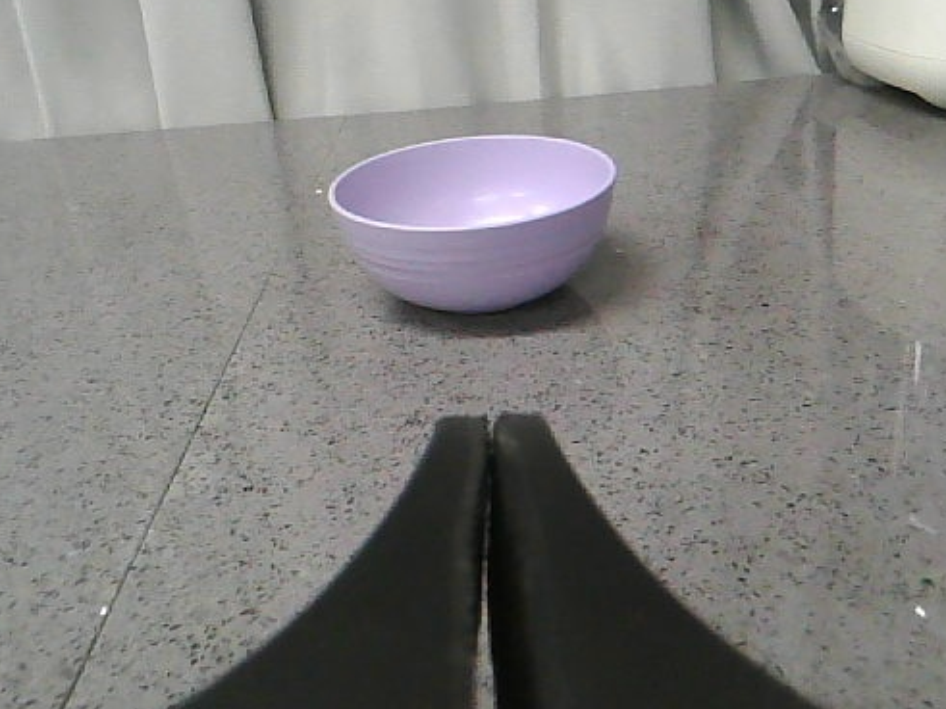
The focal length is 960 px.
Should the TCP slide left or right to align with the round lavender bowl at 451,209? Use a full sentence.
From the hand's current position, the round lavender bowl at 451,209 is to the left.

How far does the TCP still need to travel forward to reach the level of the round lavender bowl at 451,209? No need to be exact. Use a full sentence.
In the pointing direction, the distance still to close between the jaws and the round lavender bowl at 451,209 is 374 mm.

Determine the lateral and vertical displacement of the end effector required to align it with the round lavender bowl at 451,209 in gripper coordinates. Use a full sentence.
In the gripper's frame, pointing the fingers straight at the round lavender bowl at 451,209 calls for a shift of 18 mm left and 91 mm down.

